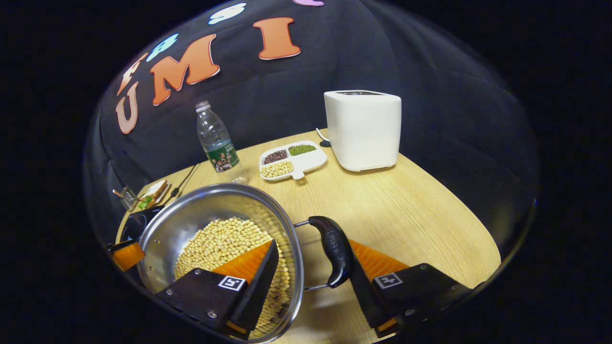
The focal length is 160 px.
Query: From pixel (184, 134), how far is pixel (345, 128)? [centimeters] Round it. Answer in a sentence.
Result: The vector from pixel (184, 134) to pixel (345, 128) has a length of 60 centimeters.
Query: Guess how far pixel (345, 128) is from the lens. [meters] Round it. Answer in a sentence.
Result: Measured from the camera, pixel (345, 128) is 0.23 meters away.
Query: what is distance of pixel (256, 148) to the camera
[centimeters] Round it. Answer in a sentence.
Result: Pixel (256, 148) appears at a camera distance of 48 centimeters.
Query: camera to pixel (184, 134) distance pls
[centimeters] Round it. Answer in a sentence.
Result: From where the picture was taken, pixel (184, 134) is about 45 centimeters away.
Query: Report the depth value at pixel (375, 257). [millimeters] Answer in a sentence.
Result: In this image, the depth of pixel (375, 257) is roughly 93 millimeters.
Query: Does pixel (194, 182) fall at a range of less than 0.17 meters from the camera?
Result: nope
